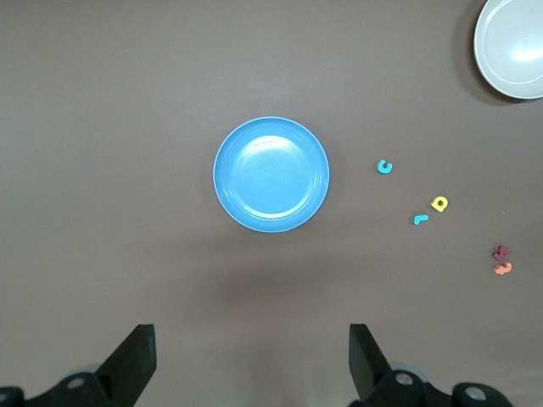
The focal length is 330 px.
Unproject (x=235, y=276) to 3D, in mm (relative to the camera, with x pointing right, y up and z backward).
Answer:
(-72, -130, -614)

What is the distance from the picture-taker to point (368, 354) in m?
0.121

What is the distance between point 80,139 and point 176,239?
240 mm

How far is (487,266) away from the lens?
622 millimetres

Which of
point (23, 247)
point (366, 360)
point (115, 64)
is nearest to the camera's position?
point (366, 360)

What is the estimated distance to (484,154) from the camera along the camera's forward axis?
58.7 centimetres

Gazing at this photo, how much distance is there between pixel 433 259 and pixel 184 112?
526 millimetres

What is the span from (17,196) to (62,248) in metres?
0.119

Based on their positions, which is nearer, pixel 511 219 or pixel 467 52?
pixel 467 52

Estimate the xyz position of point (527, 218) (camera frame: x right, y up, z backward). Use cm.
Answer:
(47.3, -2.1, -60.9)

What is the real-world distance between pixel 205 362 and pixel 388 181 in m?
0.492

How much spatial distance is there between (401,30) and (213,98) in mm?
338

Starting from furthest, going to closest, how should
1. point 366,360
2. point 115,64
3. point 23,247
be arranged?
point 23,247 → point 115,64 → point 366,360

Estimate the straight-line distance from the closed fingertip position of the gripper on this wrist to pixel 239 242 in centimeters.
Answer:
44.2

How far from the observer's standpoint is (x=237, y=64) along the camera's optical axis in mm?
552

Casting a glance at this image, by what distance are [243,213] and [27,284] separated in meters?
0.428

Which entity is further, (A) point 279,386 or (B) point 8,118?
(A) point 279,386

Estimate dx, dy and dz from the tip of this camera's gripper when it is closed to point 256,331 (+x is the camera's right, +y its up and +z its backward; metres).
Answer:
(-0.024, -0.178, -0.469)

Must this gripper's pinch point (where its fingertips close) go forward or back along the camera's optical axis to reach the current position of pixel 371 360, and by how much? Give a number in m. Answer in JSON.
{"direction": "back", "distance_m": 0.046}

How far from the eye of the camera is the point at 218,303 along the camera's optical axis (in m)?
0.622

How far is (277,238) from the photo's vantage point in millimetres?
603

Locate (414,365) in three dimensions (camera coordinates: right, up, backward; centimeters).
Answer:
(28.1, -31.6, -65.3)

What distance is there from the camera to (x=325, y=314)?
2.066 ft

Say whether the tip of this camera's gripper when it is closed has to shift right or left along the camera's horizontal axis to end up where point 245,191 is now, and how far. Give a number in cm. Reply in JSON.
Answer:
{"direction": "left", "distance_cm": 4.0}

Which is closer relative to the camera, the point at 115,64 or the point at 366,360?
the point at 366,360

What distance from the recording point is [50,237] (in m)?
0.594

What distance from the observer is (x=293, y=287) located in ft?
2.033
